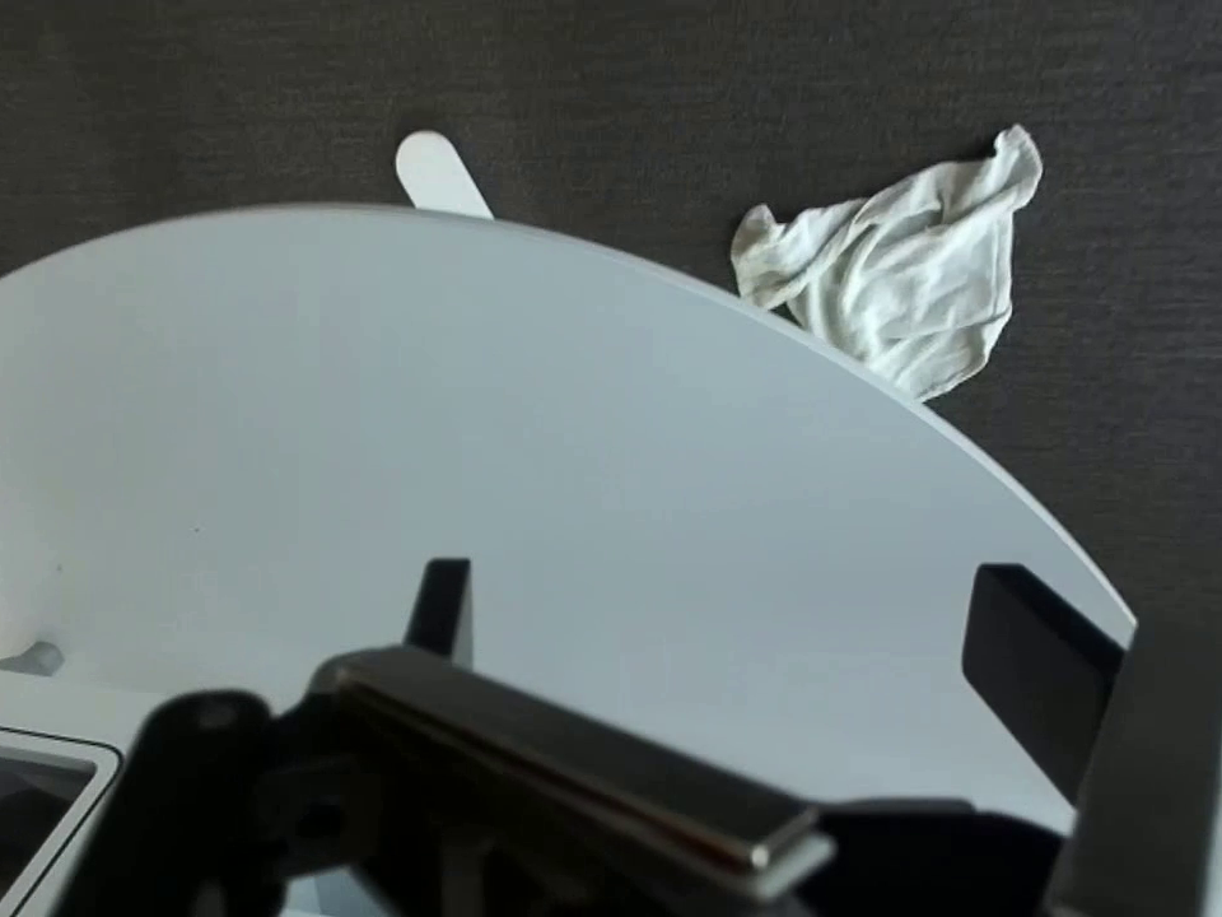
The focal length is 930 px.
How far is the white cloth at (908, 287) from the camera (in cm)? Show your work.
Actual size ≈ 26.0 cm
Endpoints: (879, 192), (942, 392)
Size in the image = √((942 − 879)² + (392 − 192)²) = 210 px
Distance = focal length × actual size ÷ size in the image = 930 × 26.0 ÷ 210 = 115.1 cm
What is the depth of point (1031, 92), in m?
1.006
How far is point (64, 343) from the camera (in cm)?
50.8
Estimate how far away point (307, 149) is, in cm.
121.6
